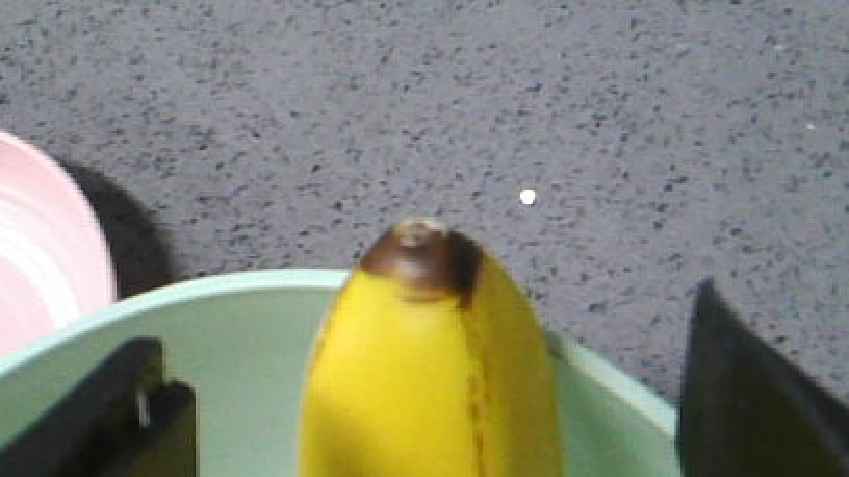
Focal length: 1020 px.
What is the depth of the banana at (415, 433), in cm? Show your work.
Real size ≈ 3.8 cm
Edges: (300, 433), (558, 433)
Size in pixels = 558 - 300 = 258 px
Depth = focal length × real size / size in pixels = 1020 × 3.8 / 258 = 15.0 cm
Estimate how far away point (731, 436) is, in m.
0.099
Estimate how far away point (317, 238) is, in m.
0.301
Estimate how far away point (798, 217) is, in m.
0.266
